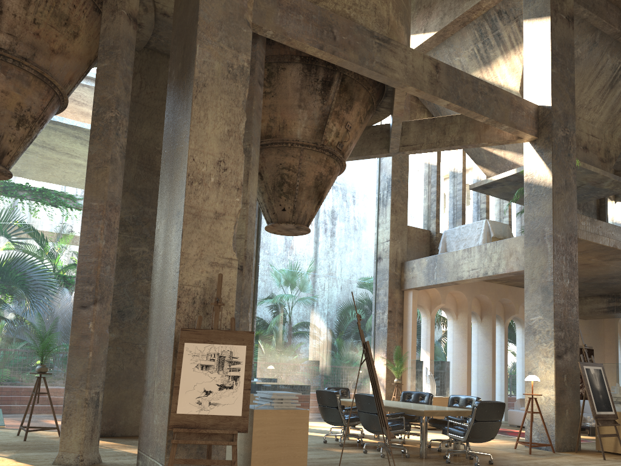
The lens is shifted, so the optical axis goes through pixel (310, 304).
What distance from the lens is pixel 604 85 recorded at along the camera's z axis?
13.2 m

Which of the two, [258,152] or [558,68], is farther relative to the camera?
[558,68]

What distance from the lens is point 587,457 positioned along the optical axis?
8633 millimetres

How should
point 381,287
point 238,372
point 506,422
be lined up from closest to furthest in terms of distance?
point 238,372 → point 381,287 → point 506,422

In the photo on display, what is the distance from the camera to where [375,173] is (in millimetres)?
59556

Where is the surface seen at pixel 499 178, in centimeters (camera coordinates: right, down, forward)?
(474, -319, 1337)

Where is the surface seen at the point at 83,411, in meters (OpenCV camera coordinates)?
(-2.59, 1.22, 6.09)

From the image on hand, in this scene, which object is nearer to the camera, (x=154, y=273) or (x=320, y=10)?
(x=154, y=273)

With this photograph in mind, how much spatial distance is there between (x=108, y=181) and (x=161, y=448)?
3288 mm

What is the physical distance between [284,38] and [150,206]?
3.39 metres

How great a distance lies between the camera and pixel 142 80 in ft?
29.2

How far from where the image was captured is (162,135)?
8.99 meters

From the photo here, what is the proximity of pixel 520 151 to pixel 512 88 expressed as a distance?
152 centimetres

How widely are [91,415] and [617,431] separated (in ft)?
26.6

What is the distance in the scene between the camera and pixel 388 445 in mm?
7936

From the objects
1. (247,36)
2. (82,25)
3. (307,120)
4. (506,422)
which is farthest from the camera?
(506,422)

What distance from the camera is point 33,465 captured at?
5.95 m

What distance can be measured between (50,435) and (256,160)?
533 centimetres

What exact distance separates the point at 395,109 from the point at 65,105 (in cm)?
524

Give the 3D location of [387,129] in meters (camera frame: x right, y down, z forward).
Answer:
(1.60, -3.64, 11.04)

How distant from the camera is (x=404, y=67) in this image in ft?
27.4

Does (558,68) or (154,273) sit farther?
(558,68)

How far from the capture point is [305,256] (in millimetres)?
55179
